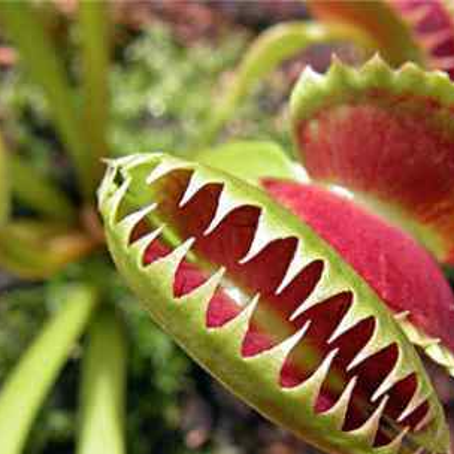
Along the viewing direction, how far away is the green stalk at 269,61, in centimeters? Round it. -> 14
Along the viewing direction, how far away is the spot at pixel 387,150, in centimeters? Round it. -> 10
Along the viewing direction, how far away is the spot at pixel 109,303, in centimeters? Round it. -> 15
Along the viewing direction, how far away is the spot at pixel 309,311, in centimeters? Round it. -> 9
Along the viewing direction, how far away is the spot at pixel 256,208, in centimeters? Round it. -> 8
